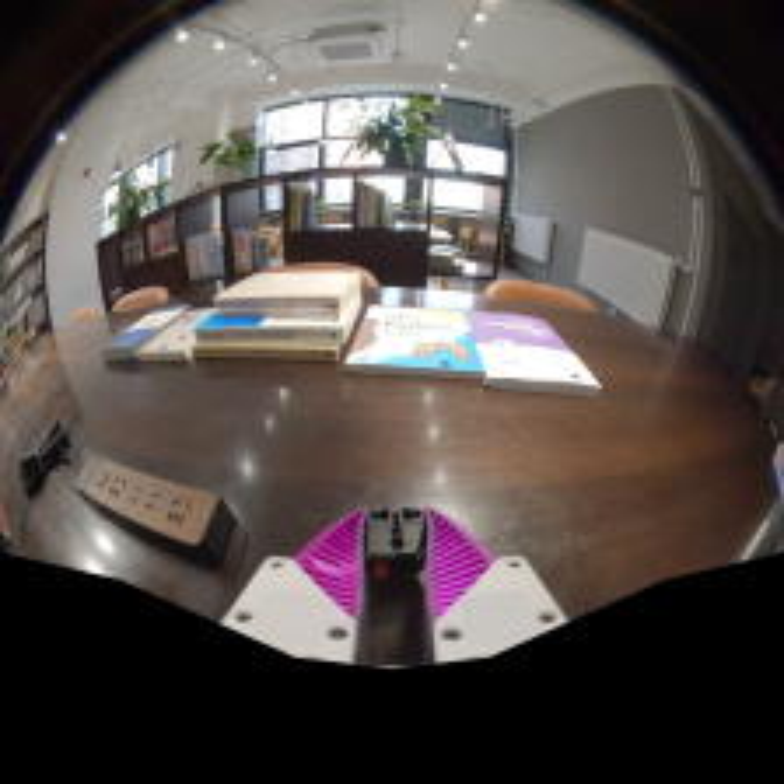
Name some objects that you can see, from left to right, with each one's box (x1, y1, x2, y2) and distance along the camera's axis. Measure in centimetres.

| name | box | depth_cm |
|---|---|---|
| dark wooden bookshelf | [98, 168, 508, 308] | 149.3 |
| thick book | [136, 308, 214, 360] | 48.7 |
| thick book | [192, 343, 340, 360] | 45.0 |
| thick book | [196, 294, 360, 346] | 44.3 |
| thick book | [214, 273, 360, 312] | 46.7 |
| thick book | [343, 304, 483, 378] | 48.9 |
| thick book | [466, 312, 602, 396] | 47.9 |
| brown chair | [486, 280, 598, 312] | 84.2 |
| white radiator | [514, 214, 553, 262] | 424.4 |
| white radiator | [578, 228, 676, 329] | 201.1 |

